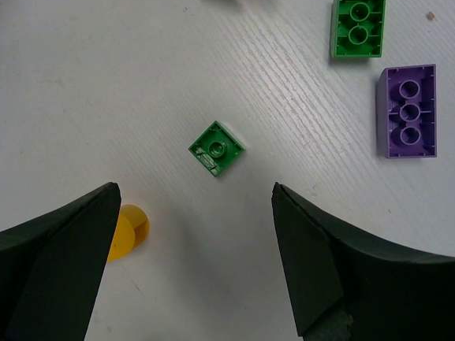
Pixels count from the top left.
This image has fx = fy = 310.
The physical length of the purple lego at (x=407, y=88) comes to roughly 6.3 cm.
